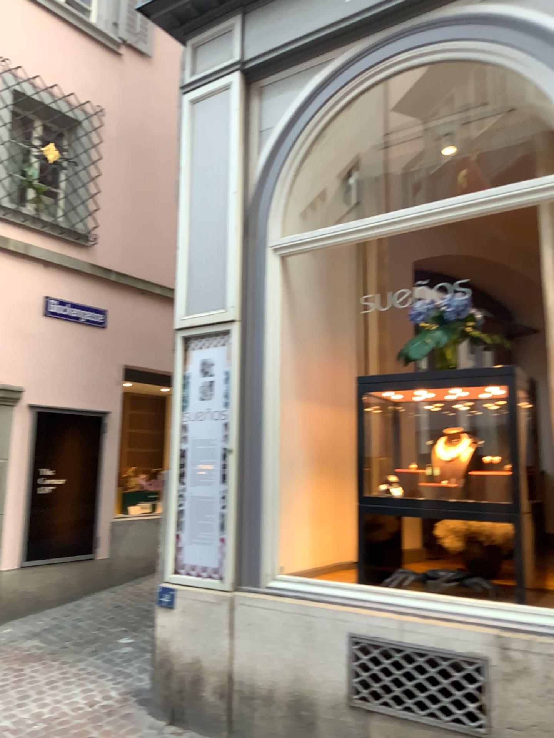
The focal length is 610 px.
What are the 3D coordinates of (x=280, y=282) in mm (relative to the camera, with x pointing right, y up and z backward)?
(26, 502, -3906)

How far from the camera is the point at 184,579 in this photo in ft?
12.2

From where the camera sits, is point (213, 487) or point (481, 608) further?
point (213, 487)

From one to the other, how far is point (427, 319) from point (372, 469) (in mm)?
1207

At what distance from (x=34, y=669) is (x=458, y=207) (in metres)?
4.13

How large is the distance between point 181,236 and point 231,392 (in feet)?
3.74

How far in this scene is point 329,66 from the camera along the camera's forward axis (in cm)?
380

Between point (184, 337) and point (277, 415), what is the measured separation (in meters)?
0.78

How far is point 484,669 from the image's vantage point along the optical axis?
8.84 feet

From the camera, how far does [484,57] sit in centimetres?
323

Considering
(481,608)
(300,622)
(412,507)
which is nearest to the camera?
(481,608)

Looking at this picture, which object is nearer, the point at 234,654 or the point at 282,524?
the point at 234,654

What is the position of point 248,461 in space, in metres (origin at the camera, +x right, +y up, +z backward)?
(-0.17, -0.60, -3.64)

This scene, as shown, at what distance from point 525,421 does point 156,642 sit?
8.35 feet

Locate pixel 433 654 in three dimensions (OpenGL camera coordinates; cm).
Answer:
(72, -135, -282)

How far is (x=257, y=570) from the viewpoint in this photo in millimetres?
3582

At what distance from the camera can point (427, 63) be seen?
3.40 meters

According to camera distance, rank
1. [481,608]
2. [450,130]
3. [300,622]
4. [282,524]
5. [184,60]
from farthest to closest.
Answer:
[184,60]
[450,130]
[282,524]
[300,622]
[481,608]

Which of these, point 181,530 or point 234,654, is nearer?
point 234,654

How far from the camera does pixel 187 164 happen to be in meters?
4.20

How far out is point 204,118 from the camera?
4.20m

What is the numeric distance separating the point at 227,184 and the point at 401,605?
273 centimetres

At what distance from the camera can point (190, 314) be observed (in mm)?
3902
